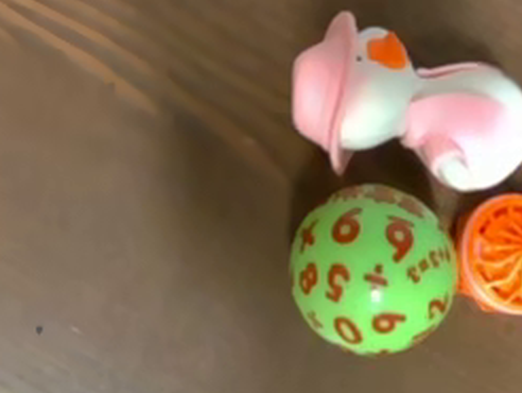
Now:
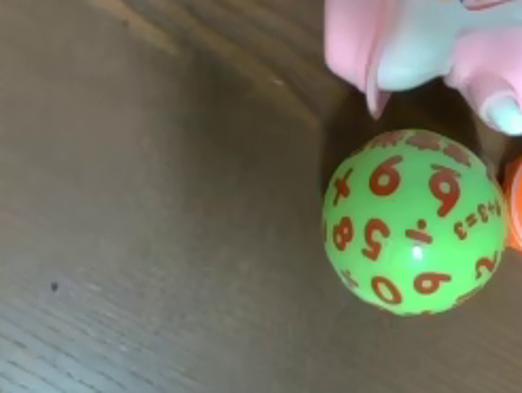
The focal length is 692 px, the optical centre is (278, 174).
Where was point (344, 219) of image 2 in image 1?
[310, 265]
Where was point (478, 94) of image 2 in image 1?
[430, 153]
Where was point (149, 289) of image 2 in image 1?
[128, 333]
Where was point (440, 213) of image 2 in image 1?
[395, 259]
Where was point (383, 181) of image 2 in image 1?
[344, 230]
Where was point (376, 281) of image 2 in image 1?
[338, 321]
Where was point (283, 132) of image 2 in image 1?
[254, 187]
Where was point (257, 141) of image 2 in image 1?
[231, 195]
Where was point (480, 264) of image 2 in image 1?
[432, 305]
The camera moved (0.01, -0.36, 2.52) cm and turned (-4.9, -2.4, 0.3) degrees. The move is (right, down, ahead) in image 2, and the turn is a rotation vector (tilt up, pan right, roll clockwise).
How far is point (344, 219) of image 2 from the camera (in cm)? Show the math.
Same point in image 1: (310, 265)
Lens distortion: small
Corrected for the turn = (310, 265) rotated by (4.9, 2.4, -0.3) degrees = (339, 205)
Parallax in y = 205 − 219 = -14 px
Pixels from centre = 205 − 174 = 31 px
Depth = (focal length × move down − pixels from centre × move ahead) ÷ parallax = (692 × (-0.36) − 31 × 2.52) ÷ (-14) = (-249.12 − 78.12) ÷ (-14) = -327.24 ÷ (-14) = 23.4 cm
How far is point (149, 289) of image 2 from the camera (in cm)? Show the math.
Same point in image 1: (128, 333)
Lens distortion: small
Corrected for the turn = (128, 333) rotated by (4.9, 2.4, -0.3) degrees = (161, 271)
Parallax in y = 271 − 289 = -18 px
Pixels from centre = 271 − 174 = 97 px
Depth = (focal length × move down − pixels from centre × move ahead) ÷ parallax = (692 × (-0.36) − 97 × 2.52) ÷ (-18) = (-249.12 − 244.44) ÷ (-18) = -493.56 ÷ (-18) = 27.4 cm
